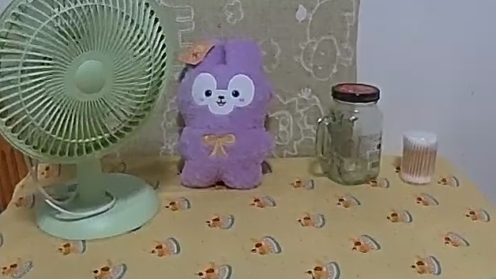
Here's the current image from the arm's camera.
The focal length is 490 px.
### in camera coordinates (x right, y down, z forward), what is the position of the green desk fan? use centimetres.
(-16.6, -12.0, 46.0)

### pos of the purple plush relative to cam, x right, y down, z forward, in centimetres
(-2.3, -12.0, 69.0)

